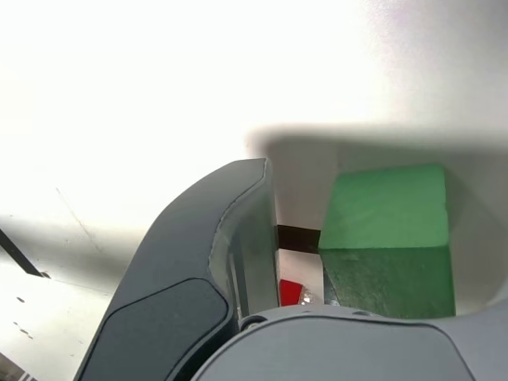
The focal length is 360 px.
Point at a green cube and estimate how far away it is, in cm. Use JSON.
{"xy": [384, 239], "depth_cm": 11.2}
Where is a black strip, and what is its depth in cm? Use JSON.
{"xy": [295, 239], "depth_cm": 18.2}
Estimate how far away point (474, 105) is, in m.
0.113
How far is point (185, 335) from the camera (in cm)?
6.5
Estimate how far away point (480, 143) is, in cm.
12.1
